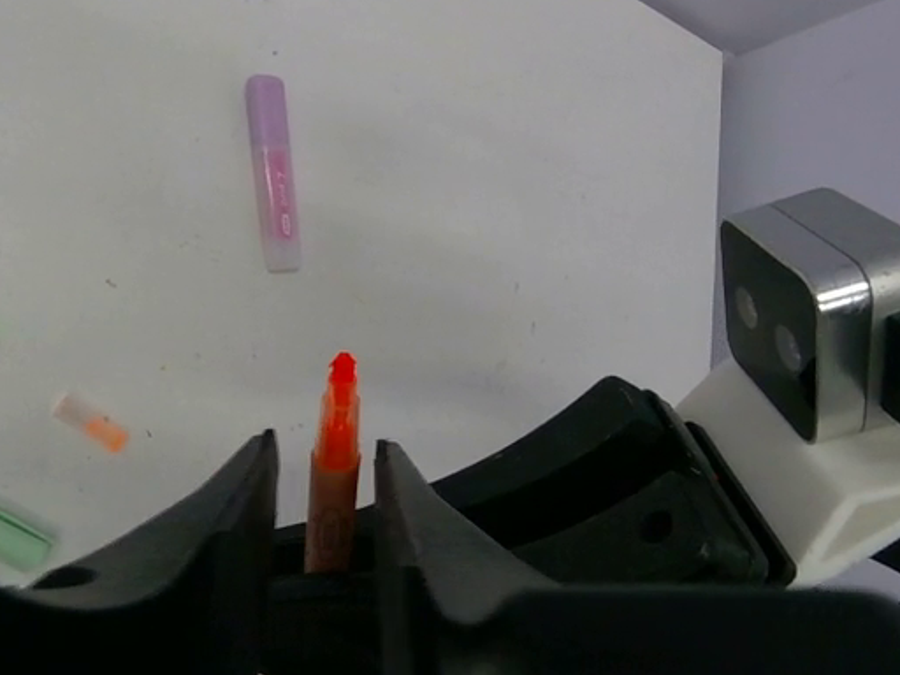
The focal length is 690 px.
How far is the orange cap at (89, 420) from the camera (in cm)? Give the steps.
Actual size ~ 4.3 cm
Opposite edges: (58, 401), (125, 443)
Size in the image = sqrt((125 - 58)**2 + (443 - 401)**2) = 79 px
Depth = focal length * actual size / size in the image = 690 * 4.3 / 79 = 37.6 cm
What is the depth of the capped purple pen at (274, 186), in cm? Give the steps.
Actual size ~ 11.9 cm
Opposite edges: (263, 74), (283, 271)
Size in the image = sqrt((283 - 263)**2 + (271 - 74)**2) = 198 px
Depth = focal length * actual size / size in the image = 690 * 11.9 / 198 = 41.5 cm
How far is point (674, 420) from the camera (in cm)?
16.4
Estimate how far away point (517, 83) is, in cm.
55.5
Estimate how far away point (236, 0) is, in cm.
42.3
